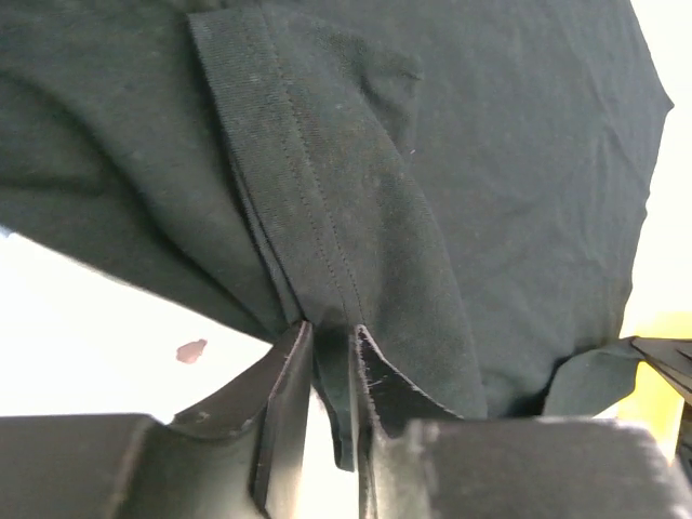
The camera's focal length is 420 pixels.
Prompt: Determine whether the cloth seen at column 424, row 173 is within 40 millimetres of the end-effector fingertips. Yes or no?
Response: No.

